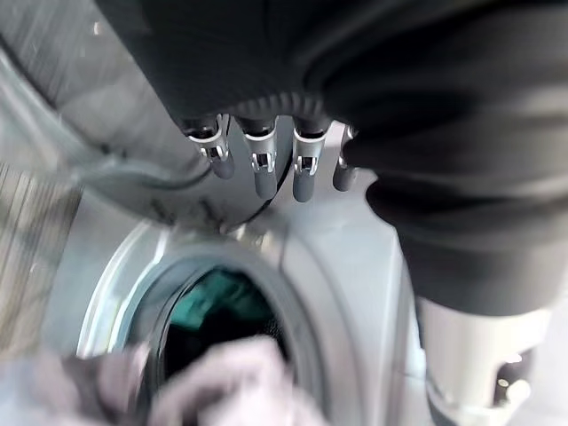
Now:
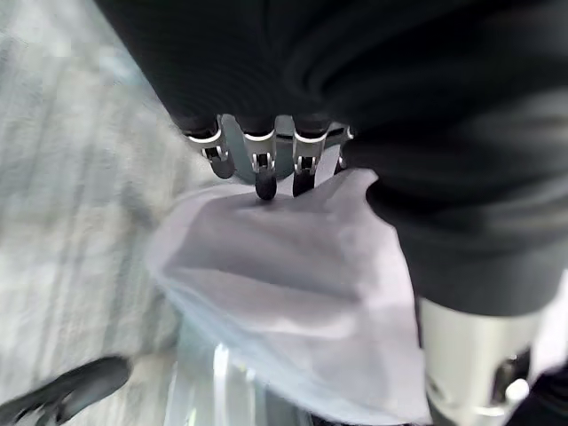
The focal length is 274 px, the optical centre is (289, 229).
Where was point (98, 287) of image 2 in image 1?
out of view
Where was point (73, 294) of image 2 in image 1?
out of view
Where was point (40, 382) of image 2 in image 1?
out of view
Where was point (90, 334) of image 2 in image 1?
out of view
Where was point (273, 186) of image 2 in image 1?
on the gripper
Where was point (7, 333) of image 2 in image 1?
out of view
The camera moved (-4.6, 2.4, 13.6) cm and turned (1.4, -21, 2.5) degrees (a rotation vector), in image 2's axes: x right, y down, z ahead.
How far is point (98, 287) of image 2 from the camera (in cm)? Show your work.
Match in image 1: out of view, so can't triangulate
Depth: about 43.1 cm
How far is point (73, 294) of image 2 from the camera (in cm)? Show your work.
Match in image 1: out of view, so can't triangulate
Depth: about 41.1 cm
